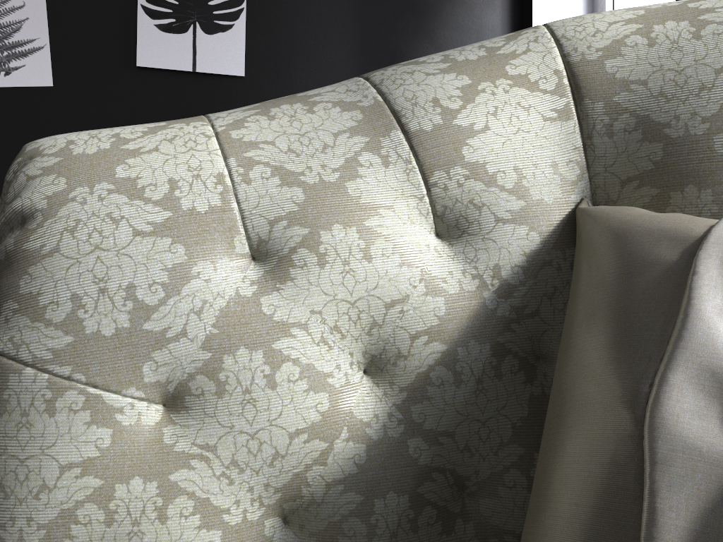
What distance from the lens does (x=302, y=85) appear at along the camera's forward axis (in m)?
2.54

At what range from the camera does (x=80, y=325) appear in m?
0.61

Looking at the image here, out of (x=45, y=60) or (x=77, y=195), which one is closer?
(x=77, y=195)

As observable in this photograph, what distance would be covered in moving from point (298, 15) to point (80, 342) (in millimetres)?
2234

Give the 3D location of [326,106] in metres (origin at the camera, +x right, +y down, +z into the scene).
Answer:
(-0.04, -0.22, 0.79)

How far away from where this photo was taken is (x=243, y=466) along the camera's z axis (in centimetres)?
63

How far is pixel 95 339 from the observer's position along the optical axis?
2.01 feet

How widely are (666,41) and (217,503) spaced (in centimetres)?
72

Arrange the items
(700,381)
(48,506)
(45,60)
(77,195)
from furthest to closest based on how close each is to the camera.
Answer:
(45,60)
(77,195)
(48,506)
(700,381)

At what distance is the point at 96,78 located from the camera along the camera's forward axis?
234cm

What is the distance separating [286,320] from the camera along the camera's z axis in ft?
2.16

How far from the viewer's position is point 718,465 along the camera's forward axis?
402 millimetres

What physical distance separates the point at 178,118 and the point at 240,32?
0.42m

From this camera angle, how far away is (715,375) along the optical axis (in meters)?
0.44

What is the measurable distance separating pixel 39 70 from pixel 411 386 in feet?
7.24

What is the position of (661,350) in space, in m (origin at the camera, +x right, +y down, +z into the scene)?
(0.23, 0.05, 0.47)

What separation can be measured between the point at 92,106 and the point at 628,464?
2.37 metres

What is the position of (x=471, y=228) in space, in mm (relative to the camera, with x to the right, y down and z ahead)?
(127, -63, 719)

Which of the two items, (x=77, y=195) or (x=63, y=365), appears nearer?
(x=63, y=365)

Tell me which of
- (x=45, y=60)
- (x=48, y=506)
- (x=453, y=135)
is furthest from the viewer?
(x=45, y=60)

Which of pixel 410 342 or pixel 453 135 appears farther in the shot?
pixel 453 135

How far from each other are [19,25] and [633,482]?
2.55 metres

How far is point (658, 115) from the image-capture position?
0.71 metres
